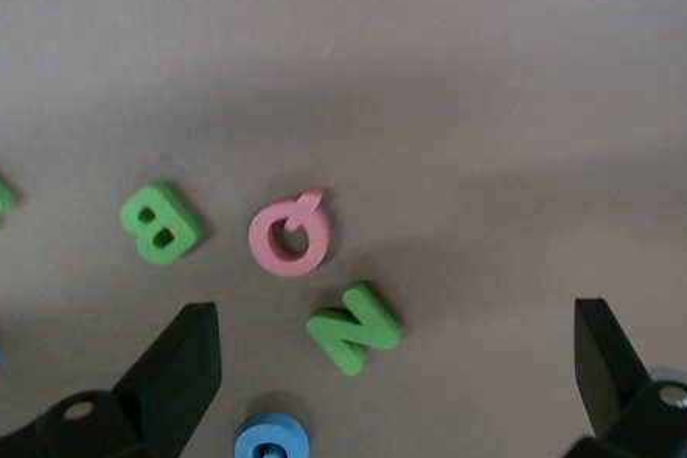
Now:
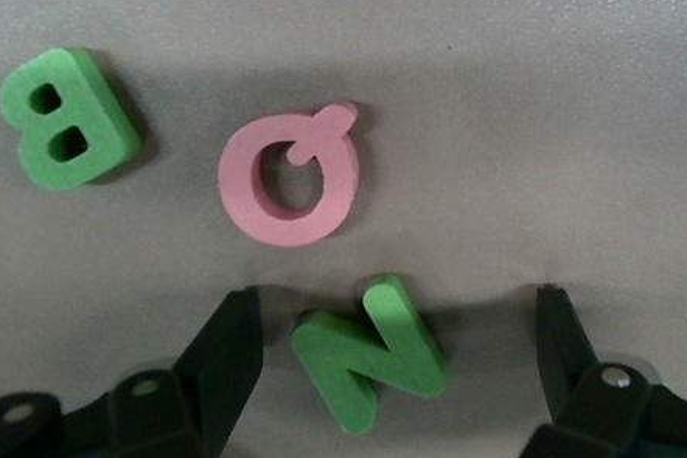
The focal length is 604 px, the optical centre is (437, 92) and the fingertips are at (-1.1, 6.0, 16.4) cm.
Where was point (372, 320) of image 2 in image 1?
[350, 310]
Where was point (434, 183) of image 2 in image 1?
[374, 227]
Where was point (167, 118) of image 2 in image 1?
[215, 212]
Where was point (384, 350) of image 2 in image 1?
[360, 325]
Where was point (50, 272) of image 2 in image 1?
[165, 309]
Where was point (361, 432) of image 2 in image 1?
[355, 373]
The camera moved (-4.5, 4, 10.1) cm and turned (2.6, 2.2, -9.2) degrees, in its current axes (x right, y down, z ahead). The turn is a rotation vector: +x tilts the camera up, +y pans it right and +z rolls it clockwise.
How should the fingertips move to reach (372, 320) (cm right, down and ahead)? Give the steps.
Match in image 1: (350, 310)
Lens distortion: small
Without the rotation = (350, 310) rotated by (-2.6, -2.2, 9.2) degrees = (288, 324)
Parallax in x = 288 - 372 = -84 px
Pixels from centre = 288 - 437 = -149 px
Depth = (focal length * move right - pixels from centre * move ahead) / parallax = (604 * (-4.5) - (-149) * 10.1) / (-84) = (-2718 - (-1504.9)) / (-84) = -1213.1 / (-84) = 14.4 cm
Right of the camera = (x - centre x) * depth / focal length = (372 - 437) * 14.4 / 604 = -1.5 cm
Down from the camera = (y - centre y) * depth / focal length = (320 - 92) * 14.4 / 604 = 5.4 cm
From the fingertips = (right, down, depth) - fingertips = (-1.5, 5.4, 14.4) - (-1.1, 6.0, 16.4) = (-0.4, -0.6, -2.0) cm
Between the fingers? yes
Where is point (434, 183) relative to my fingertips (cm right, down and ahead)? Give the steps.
Match in image 1: (374, 227)
Lens distortion: small
Without the rotation = (374, 227) rotated by (-2.6, -2.2, 9.2) degrees = (326, 243)
Parallax in x = 326 - 434 = -108 px
Pixels from centre = 326 - 437 = -111 px
Depth = (focal length * move right - pixels from centre * move ahead) / parallax = (604 * (-4.5) - (-111) * 10.1) / (-108) = (-2718 - (-1121.1)) / (-108) = -1596.9 / (-108) = 14.8 cm
Right of the camera = (x - centre x) * depth / focal length = (434 - 437) * 14.8 / 604 = -0.1 cm
Down from the camera = (y - centre y) * depth / focal length = (183 - 92) * 14.8 / 604 = 2.2 cm
From the fingertips = (right, down, depth) - fingertips = (-0.1, 2.2, 14.8) - (-1.1, 6.0, 16.4) = (1.0, -3.8, -1.6) cm
Between the fingers? no
